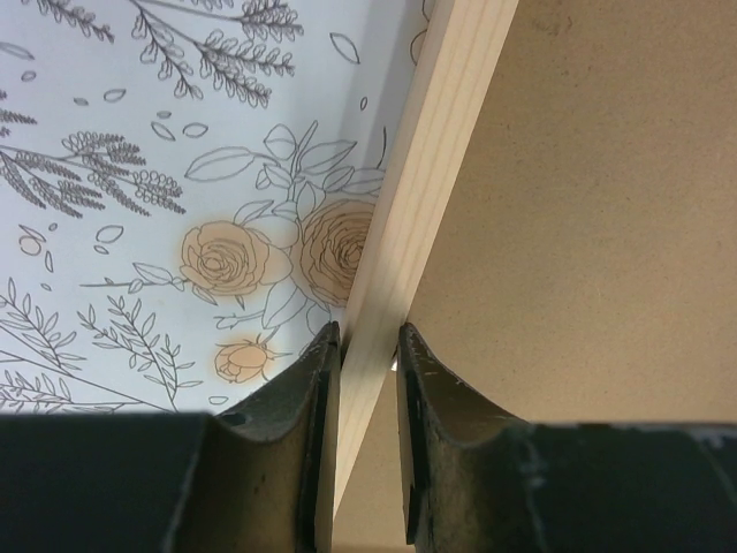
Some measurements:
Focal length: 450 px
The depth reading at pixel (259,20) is 11.6 centimetres.
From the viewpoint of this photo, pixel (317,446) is 9.0 centimetres away.
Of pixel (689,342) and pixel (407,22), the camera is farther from pixel (689,342).
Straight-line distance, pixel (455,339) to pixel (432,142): 7.5 centimetres.
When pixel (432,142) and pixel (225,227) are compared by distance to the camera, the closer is pixel (432,142).
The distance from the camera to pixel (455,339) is 16.3 centimetres.
